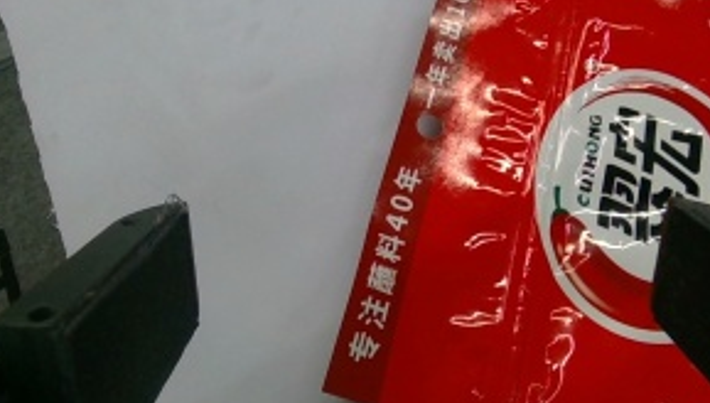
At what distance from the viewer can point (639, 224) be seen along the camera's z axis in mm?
147

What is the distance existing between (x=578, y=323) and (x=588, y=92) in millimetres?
73

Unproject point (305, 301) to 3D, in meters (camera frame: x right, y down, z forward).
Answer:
(-0.014, 0.029, 0.155)

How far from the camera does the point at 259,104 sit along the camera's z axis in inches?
7.42

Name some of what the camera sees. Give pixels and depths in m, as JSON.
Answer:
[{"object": "red packet", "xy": [585, 205], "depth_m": 0.151}]

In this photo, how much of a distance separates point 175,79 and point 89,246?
0.434 feet

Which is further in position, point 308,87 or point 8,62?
point 8,62

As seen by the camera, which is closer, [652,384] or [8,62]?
[652,384]

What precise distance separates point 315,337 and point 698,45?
15.4 centimetres

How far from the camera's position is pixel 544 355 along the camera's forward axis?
0.135 meters

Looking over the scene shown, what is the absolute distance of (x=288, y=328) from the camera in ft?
0.498

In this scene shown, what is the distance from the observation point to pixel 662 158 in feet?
0.506

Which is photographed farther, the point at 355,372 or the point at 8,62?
the point at 8,62

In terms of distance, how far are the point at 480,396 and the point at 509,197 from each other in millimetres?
55

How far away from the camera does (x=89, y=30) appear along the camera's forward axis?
0.701ft

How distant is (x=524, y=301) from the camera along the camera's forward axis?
0.460 ft

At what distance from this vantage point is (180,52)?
203 millimetres

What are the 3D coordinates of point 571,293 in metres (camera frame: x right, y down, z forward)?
(0.058, 0.025, 0.141)
